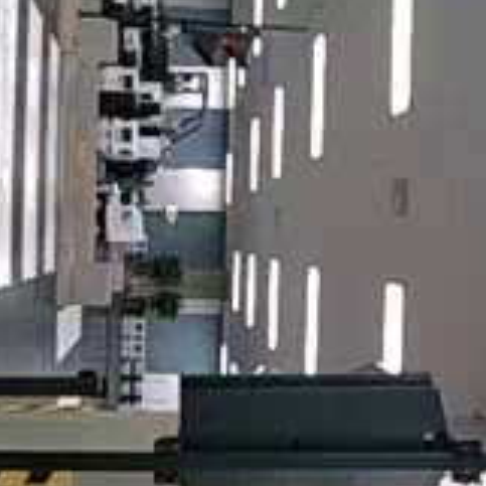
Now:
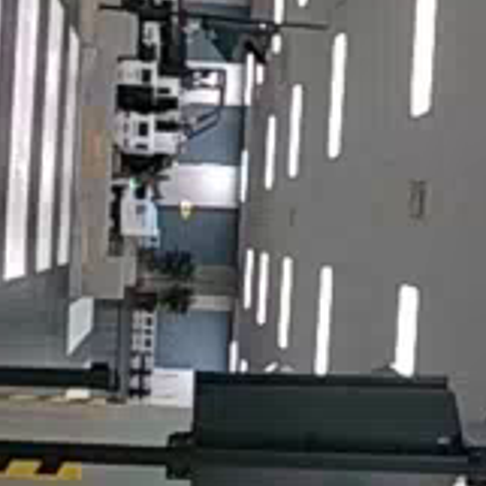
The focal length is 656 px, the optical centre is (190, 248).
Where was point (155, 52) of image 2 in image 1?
[136, 58]
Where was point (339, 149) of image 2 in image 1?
[322, 149]
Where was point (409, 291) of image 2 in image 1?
[394, 289]
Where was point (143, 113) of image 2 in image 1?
[126, 119]
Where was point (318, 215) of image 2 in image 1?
[303, 216]
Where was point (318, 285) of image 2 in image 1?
[305, 285]
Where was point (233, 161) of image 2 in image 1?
[218, 164]
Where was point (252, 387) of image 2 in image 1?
[238, 390]
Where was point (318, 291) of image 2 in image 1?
[305, 292]
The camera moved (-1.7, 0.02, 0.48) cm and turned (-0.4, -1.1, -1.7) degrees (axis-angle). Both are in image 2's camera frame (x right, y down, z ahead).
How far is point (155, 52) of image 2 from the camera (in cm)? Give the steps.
Match in image 1: (136, 58)
Lens distortion: small
Corrected for the turn = (136, 58) rotated by (0.4, 1.1, 1.7) degrees = (154, 52)
Parallax in x = 154 - 155 = -1 px, too small to triangulate
Estimated depth: about 968.4 cm
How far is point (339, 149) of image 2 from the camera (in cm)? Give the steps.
Match in image 1: (322, 149)
Lens distortion: small
Corrected for the turn = (322, 149) rotated by (0.4, 1.1, 1.7) degrees = (338, 148)
Parallax in x = 338 - 339 = -1 px, too small to triangulate
Estimated depth: about 667.2 cm
